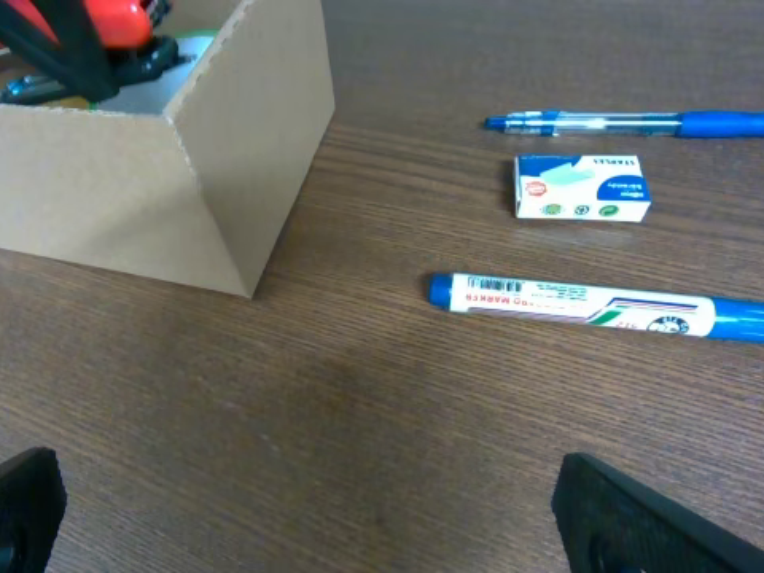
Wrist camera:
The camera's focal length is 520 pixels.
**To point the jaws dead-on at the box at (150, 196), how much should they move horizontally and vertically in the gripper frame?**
60 mm to the left / 22 mm up

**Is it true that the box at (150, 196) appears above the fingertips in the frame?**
yes

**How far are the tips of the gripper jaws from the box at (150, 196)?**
130 mm

